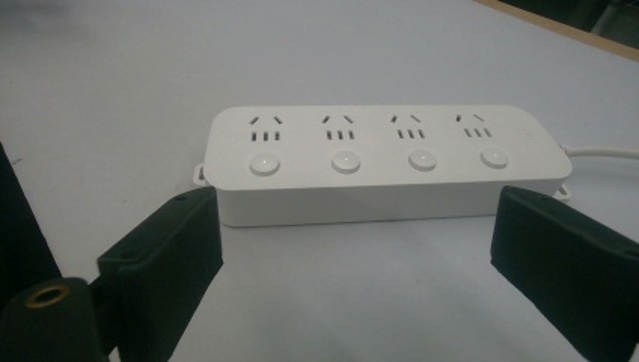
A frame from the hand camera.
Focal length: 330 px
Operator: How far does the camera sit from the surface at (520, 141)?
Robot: 19.1 centimeters
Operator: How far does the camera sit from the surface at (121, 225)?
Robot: 17.2 centimeters
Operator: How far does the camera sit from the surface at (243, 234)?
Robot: 17.4 centimeters
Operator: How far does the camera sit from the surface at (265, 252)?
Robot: 16.7 centimeters
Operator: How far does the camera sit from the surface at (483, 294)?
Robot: 16.0 centimeters
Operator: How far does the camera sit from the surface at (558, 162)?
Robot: 18.1 centimeters
